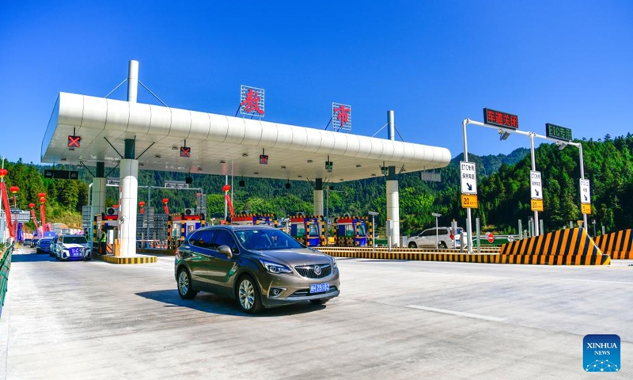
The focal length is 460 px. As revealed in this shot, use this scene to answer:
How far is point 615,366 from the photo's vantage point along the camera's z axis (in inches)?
171

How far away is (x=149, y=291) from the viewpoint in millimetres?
10602

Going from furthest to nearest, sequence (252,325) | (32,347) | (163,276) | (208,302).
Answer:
(163,276), (208,302), (252,325), (32,347)

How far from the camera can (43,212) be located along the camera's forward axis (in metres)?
78.9

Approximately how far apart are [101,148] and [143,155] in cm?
298

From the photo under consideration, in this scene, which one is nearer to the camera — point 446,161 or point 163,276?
point 163,276

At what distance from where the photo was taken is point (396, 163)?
29.8 metres

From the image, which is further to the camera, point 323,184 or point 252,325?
point 323,184

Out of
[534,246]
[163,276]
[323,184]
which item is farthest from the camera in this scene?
[323,184]

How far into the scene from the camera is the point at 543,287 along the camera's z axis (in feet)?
33.8

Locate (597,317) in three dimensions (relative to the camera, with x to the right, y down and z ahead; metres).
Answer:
(4.18, 1.89, 6.88)

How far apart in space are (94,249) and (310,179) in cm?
1764

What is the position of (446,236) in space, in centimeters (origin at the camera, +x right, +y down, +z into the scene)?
(895, 318, 3183)

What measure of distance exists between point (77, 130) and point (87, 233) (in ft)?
56.7

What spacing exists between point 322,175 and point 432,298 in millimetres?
28386

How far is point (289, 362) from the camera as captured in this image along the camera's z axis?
4707 mm

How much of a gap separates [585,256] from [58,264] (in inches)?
896

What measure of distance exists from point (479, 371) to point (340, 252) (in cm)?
2347

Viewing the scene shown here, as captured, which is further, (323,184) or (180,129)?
(323,184)

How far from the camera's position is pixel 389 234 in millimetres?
24328

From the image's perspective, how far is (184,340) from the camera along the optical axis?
5.70 meters

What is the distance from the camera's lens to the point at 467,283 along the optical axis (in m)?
11.4

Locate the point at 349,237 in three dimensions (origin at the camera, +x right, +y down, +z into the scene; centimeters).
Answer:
(258, 369, 3631)
